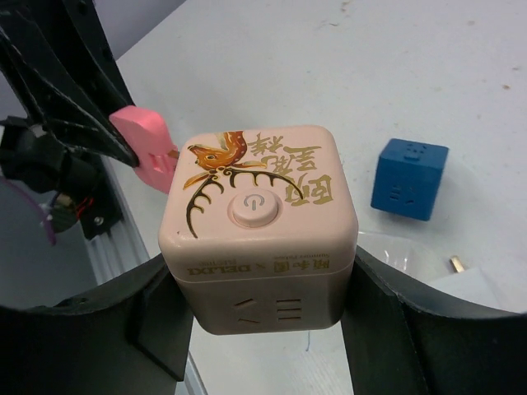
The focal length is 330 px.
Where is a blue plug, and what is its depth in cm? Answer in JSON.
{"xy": [410, 166], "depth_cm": 29.8}
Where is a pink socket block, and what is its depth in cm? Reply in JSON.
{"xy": [142, 127], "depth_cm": 21.2}
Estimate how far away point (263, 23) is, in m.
0.549
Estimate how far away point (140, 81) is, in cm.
61.3
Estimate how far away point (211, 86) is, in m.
0.539
